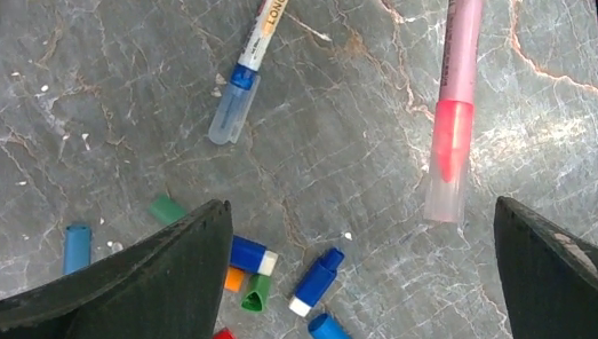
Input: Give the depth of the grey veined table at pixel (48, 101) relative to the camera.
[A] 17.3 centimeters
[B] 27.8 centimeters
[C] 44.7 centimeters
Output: [B] 27.8 centimeters
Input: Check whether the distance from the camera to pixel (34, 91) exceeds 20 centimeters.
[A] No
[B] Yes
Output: [B] Yes
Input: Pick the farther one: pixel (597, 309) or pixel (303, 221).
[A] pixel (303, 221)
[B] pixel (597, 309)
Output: [A] pixel (303, 221)
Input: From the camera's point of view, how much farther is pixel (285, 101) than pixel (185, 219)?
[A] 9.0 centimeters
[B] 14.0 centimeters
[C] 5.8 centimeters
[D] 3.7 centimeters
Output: [B] 14.0 centimeters
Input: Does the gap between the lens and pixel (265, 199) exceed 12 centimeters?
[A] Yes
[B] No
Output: [A] Yes
